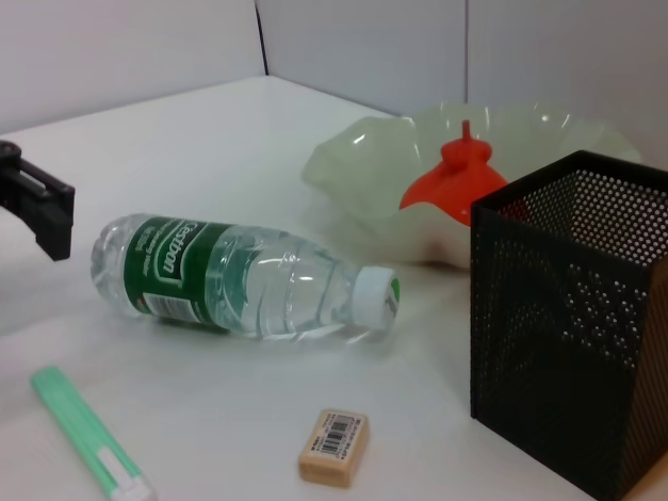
[request] I'd like the distance from the camera to the surface at (624, 340). [metres]
[reply] approximately 0.215 m
[request] From where this photo was taken, how far away is the surface at (234, 352) in metres?
[reply] approximately 0.357 m
[request] Quick one: depth of the surface at (52, 301) in metres?
[reply] approximately 0.424 m
[request] Quick check: how far is the surface at (446, 262) from the surface at (211, 154) in metres?
[reply] approximately 0.329 m
